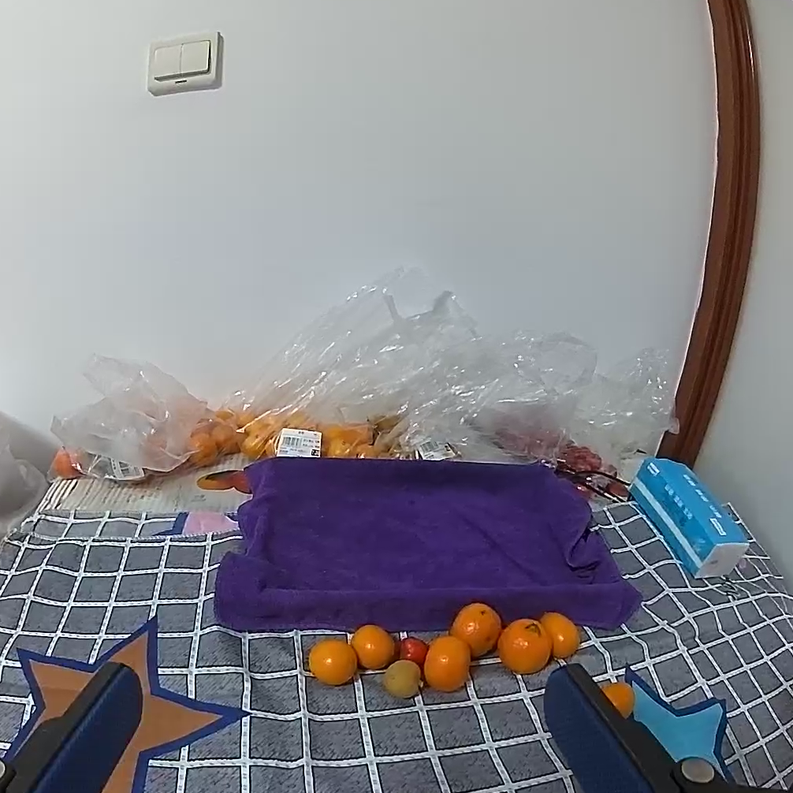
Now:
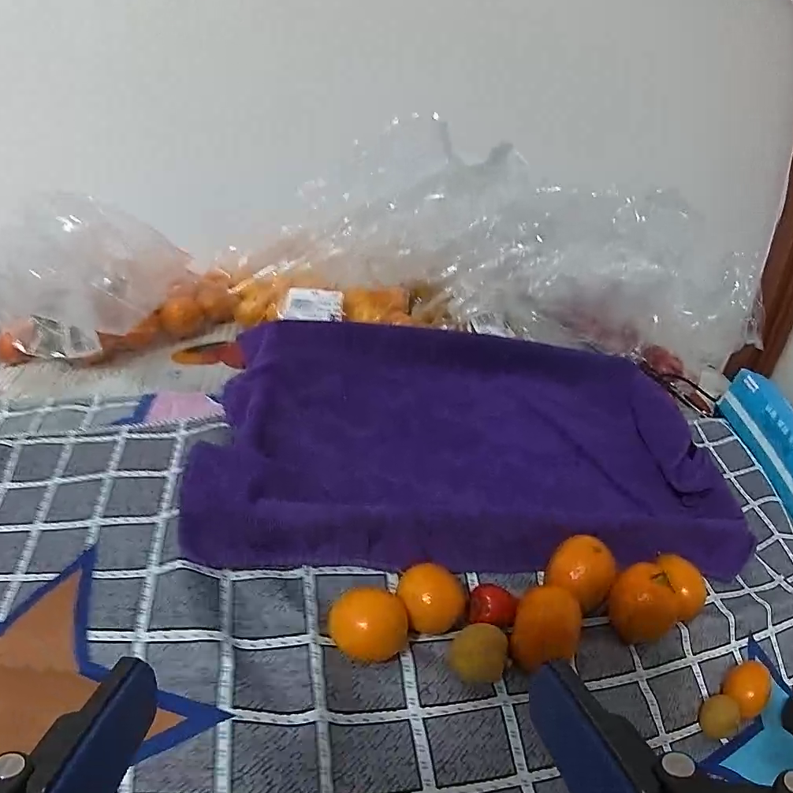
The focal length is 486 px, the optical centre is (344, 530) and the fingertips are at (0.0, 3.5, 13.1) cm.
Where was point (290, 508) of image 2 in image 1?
[285, 593]
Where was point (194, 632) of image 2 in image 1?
[226, 668]
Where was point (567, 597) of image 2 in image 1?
[460, 643]
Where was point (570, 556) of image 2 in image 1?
[464, 617]
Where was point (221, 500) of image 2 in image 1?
[241, 591]
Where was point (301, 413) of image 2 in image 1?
[291, 531]
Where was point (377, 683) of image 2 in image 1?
[339, 698]
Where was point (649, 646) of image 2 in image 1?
[533, 676]
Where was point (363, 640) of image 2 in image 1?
[329, 671]
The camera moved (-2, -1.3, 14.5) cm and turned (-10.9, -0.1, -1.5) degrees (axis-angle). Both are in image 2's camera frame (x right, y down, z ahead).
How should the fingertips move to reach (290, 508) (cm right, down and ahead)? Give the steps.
Same point in image 1: (285, 593)
Lens distortion: small
Without the rotation = (285, 593) rotated by (10.9, 0.1, 1.5) degrees = (286, 499)
Parallax in y = 499 − 508 = -9 px, too small to triangulate
Depth by eye ≈ 22.4 cm
Right of the camera = (x − centre x) × depth ÷ focal length = (290 − 344) × 22.4 ÷ 486 = -2.5 cm
Down from the camera = (y − centre y) × depth ÷ focal length = (508 − 530) × 22.4 ÷ 486 = -1.0 cm
From the fingertips = (right, down, depth) − fingertips = (-2.5, -1.0, 22.4) − (0.0, 3.5, 13.1) = (-2.5, -4.5, 9.3) cm
Would the fingertips close on that exact spot? no
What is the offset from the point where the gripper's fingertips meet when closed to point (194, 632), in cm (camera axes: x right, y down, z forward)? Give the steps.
Same point in image 1: (226, 668)
Lens distortion: too large to triangulate
Depth by eye ≈ 21.1 cm
Right of the camera ≈ -6.9 cm
Down from the camera ≈ 4.7 cm
From the fingertips = (right, down, depth) − fingertips = (-6.9, 4.7, 21.1) − (0.0, 3.5, 13.1) = (-6.9, 1.2, 8.0) cm
Would the fingertips close on that exact spot? no
